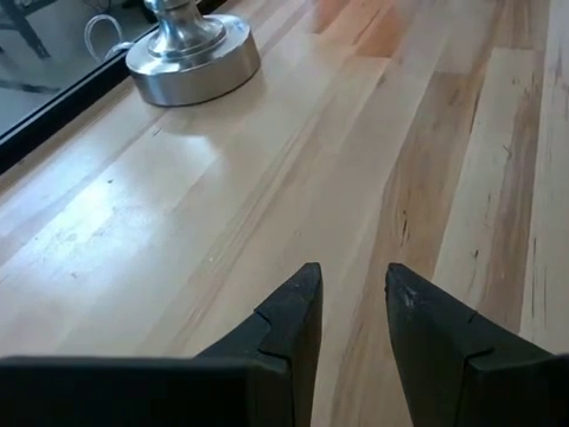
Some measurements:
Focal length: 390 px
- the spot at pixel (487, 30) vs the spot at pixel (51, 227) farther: the spot at pixel (487, 30)
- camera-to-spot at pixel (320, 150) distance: 11.6 in
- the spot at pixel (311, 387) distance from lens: 3.3 in
